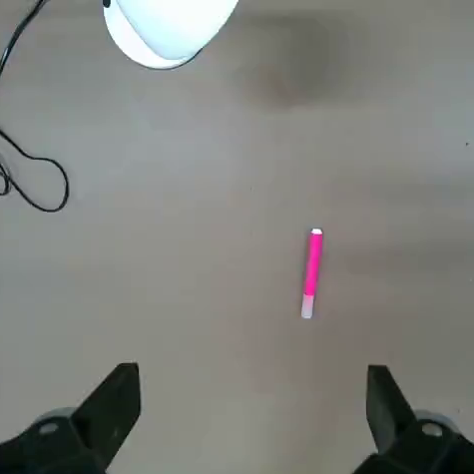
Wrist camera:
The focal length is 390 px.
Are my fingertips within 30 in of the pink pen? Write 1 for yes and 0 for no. 1
